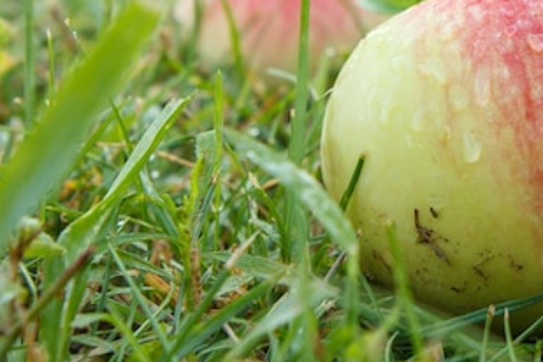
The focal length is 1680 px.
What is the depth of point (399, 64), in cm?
28.1
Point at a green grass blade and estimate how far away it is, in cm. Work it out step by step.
Pixel: (301, 188)
Edge pixels: (229, 130), (357, 243)
Apparent span = √((357 - 229)² + (243 - 130)²) = 171 px
Real span ≈ 2.6 cm
Depth = focal length · real span / apparent span = 1680 · 2.6 / 171 = 25.5 cm
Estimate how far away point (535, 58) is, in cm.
27.7
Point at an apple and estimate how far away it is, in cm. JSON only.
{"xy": [522, 123], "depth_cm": 27.3}
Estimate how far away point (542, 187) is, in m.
0.27
